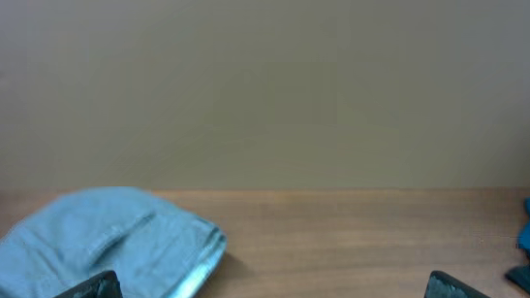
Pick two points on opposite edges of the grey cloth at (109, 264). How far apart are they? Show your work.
Real size: about 25.7 cm
Edge pixels: (6, 236), (197, 288)
Size in pixels = sqrt((197 - 6)^2 + (288 - 236)^2) = 198 px
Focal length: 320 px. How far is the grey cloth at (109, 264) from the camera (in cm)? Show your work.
Depth = focal length * real size / size in pixels = 320 * 25.7 / 198 = 41.5 cm
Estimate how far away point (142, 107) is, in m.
0.565
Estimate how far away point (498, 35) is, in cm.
57.1
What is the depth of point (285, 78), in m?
0.569
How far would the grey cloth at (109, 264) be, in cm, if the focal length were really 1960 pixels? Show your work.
Depth = focal length * real size / size in pixels = 1960 * 25.7 / 198 = 254.4 cm
